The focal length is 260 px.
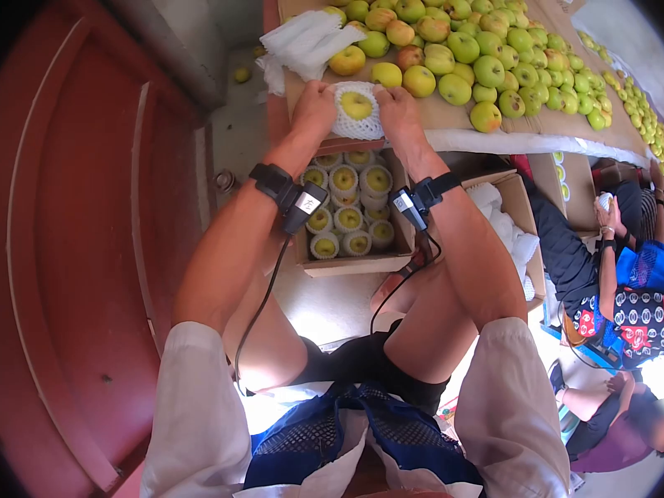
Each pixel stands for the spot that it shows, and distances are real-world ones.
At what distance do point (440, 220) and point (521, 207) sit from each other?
0.50 meters

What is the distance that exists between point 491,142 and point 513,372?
16.47 inches

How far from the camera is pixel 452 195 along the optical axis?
0.29 metres

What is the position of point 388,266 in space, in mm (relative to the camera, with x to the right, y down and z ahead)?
(130, 39, 575)

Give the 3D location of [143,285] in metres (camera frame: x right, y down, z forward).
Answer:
(-0.390, 0.071, 0.415)

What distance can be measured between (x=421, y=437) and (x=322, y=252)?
54.5 cm

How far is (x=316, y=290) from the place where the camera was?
2.680ft

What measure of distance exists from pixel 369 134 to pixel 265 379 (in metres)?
0.43

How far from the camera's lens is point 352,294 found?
0.81 m

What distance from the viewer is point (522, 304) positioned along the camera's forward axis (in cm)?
24.5

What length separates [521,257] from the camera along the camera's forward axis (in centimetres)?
56.7

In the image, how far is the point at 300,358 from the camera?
17.11 inches

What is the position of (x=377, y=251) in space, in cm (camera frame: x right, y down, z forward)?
(12.8, 0.6, 70.7)

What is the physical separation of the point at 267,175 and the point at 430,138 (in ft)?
0.95

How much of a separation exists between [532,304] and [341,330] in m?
0.62

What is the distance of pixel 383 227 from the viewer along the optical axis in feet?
2.34

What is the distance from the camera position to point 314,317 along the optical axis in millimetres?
809

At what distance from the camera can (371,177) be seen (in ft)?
2.14
